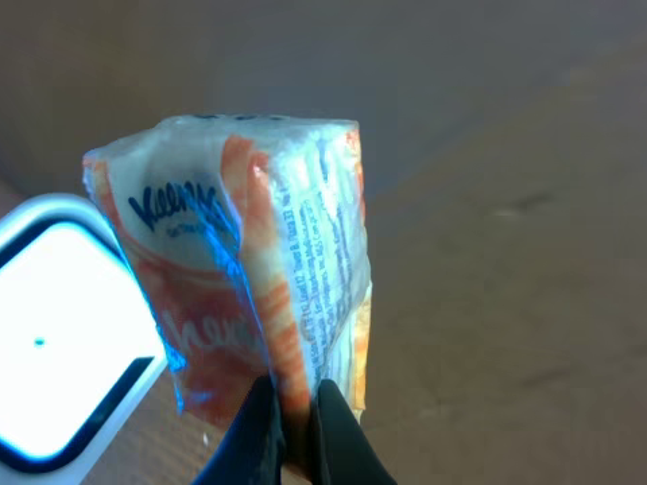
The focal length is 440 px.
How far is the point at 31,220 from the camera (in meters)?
0.165

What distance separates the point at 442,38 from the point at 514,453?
0.242 metres

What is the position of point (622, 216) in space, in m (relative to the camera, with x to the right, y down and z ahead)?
(0.118, -0.010, 0.176)

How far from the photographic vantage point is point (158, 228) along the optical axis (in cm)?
8.1

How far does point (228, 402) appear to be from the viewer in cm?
9.7

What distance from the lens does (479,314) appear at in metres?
0.221

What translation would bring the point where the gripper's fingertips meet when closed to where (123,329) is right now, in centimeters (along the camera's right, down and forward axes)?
(-8.0, 0.2, 8.4)

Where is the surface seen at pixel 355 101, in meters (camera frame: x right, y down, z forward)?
(0.013, -0.059, 0.182)

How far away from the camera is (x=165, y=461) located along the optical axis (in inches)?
9.66

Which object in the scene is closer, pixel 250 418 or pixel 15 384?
pixel 250 418

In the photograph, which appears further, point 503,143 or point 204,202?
point 503,143

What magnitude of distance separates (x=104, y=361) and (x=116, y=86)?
133 mm

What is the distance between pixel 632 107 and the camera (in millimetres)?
155

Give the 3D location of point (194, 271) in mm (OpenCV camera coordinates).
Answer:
(-25, 6, 83)

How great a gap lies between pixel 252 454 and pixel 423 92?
150 millimetres

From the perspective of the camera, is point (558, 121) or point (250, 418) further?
point (558, 121)

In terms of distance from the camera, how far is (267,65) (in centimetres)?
18.5

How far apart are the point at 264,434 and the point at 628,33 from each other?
0.164m

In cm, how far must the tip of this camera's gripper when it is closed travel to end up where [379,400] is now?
20.1

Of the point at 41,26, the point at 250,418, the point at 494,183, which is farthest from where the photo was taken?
the point at 41,26

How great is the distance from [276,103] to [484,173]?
0.094 metres

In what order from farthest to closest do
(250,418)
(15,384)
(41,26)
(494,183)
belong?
1. (41,26)
2. (494,183)
3. (15,384)
4. (250,418)

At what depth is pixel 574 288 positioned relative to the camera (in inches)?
7.82

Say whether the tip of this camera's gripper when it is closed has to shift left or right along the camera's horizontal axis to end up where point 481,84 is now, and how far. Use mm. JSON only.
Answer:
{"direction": "right", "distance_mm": 63}

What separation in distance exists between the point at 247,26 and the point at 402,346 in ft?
0.593

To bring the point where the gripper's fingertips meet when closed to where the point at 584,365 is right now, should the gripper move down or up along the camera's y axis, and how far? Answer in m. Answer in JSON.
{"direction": "down", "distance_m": 0.027}

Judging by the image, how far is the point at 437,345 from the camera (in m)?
0.240
